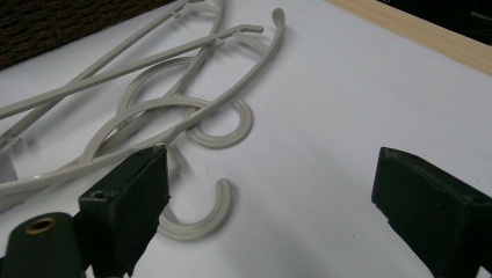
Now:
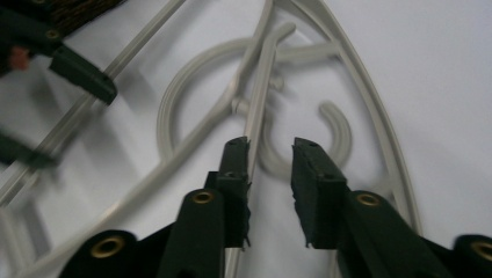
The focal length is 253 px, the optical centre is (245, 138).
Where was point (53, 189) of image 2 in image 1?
[28, 152]
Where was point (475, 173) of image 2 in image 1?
[328, 145]
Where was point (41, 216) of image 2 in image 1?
[15, 170]
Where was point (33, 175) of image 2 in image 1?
[14, 138]
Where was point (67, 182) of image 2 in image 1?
[41, 147]
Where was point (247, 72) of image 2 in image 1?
[190, 79]
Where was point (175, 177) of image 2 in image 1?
[126, 145]
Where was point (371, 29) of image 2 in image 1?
[281, 58]
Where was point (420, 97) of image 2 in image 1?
[304, 100]
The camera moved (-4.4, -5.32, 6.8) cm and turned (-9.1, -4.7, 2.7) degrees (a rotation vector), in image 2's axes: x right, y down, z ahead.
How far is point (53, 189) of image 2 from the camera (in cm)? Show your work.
Same point in image 1: (28, 152)
Lens distortion: small
Corrected for the turn = (28, 152) rotated by (9.1, 4.7, -2.7) degrees = (61, 121)
Disparity in y = 121 - 189 = -68 px
Pixels from centre = 121 - 138 = -17 px
Depth = (focal length · move down - pixels from centre · move ahead) / disparity = (253 · (-5.32) - (-17) · 6.8) / (-68) = (-1345.96 - (-115.6)) / (-68) = -1230.36 / (-68) = 18.1 cm
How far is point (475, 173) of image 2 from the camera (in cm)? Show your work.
Same point in image 1: (328, 145)
Lens distortion: small
Corrected for the turn = (328, 145) rotated by (9.1, 4.7, -2.7) degrees = (352, 100)
Disparity in x = 352 - 475 = -123 px
Pixels from centre = 352 - 245 = 107 px
Depth = (focal length · move right - pixels from centre · move ahead) / disparity = (253 · (-4.4) - 107 · 6.8) / (-123) = (-1113.2 - 727.6) / (-123) = -1840.8 / (-123) = 15.0 cm
